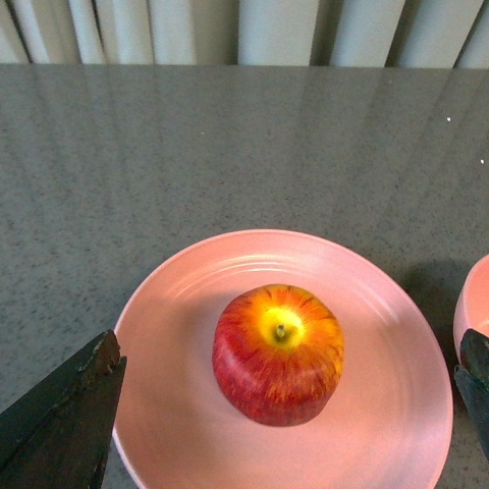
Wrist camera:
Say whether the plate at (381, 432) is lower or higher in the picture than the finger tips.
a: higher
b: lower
b

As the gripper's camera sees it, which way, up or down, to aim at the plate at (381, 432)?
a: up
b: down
b

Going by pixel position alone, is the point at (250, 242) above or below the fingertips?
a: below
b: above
b

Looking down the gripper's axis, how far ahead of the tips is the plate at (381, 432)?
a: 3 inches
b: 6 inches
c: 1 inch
a

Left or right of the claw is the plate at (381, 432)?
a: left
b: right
b

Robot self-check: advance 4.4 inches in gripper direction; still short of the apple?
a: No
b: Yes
a

